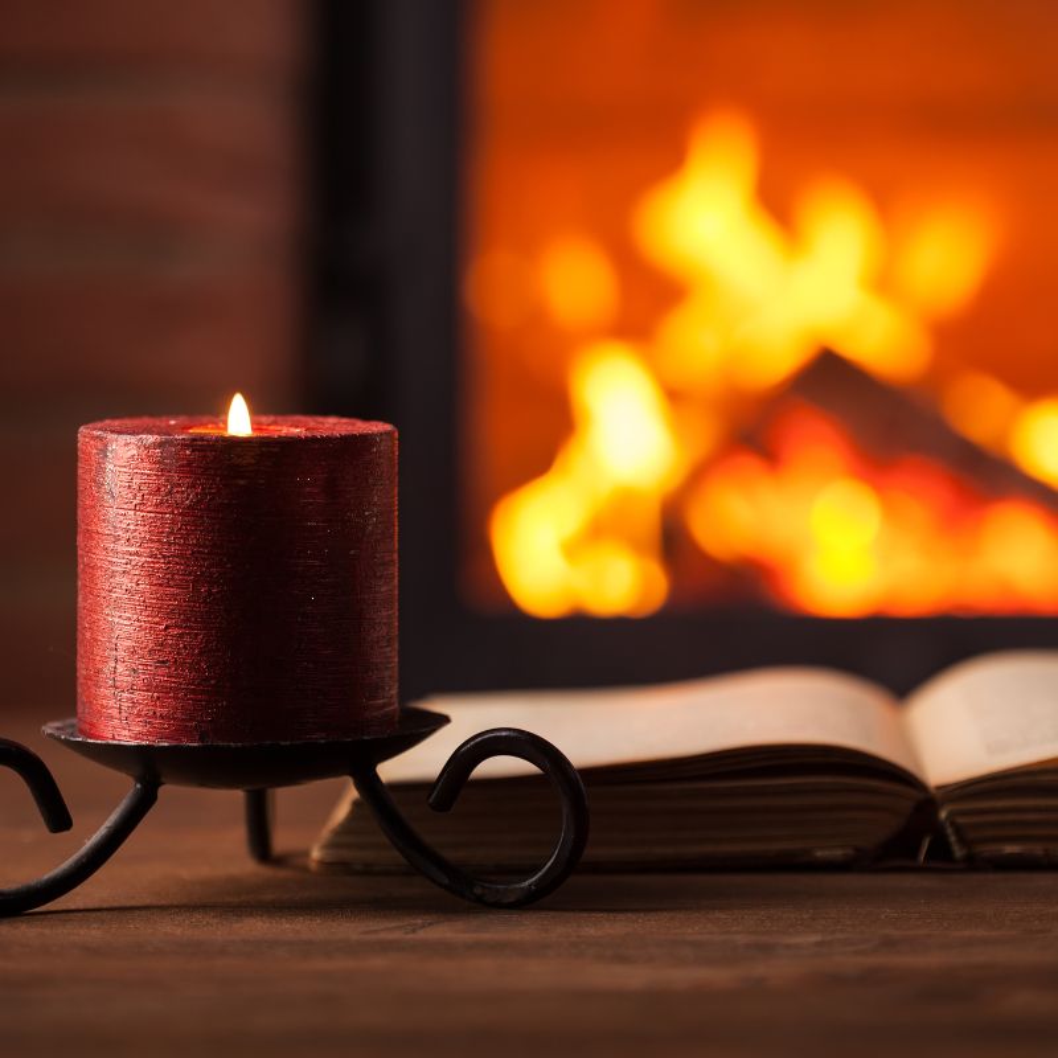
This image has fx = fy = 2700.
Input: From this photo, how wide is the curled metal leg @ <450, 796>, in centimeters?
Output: 5.0
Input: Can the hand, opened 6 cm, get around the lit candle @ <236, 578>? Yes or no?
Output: No
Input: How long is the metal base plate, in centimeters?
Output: 8.9
